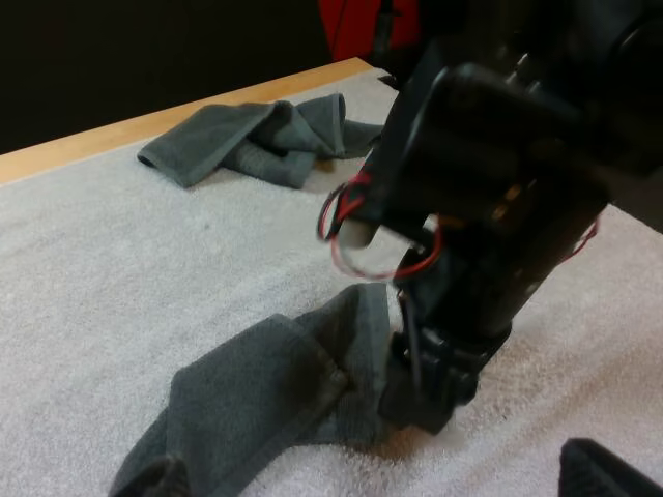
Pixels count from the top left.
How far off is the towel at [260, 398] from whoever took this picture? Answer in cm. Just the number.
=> 45.7
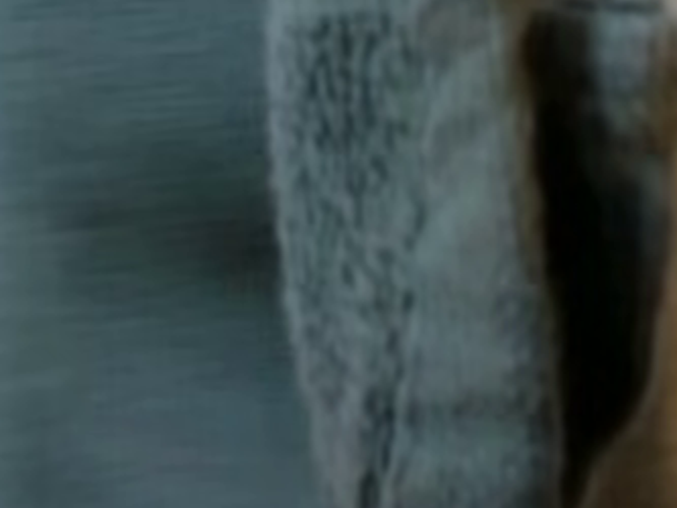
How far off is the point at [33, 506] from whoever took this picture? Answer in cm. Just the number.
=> 17.6
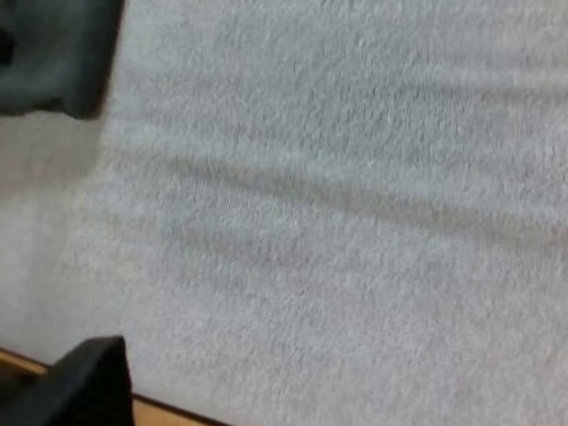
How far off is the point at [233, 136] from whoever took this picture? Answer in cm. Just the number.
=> 53.8
